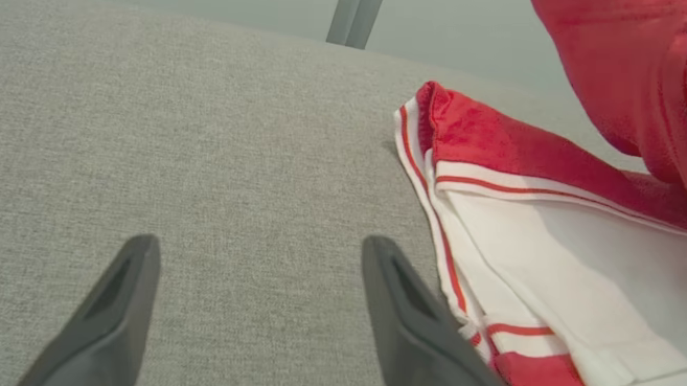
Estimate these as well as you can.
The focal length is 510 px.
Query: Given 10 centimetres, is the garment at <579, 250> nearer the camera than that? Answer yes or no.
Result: no
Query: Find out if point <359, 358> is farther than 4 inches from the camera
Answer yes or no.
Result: yes
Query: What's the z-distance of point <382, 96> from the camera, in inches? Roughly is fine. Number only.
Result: 15
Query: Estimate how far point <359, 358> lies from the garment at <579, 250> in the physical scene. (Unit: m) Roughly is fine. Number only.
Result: 0.13
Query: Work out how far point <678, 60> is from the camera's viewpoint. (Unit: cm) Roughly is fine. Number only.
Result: 24
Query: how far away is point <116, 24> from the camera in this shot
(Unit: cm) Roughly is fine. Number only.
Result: 36
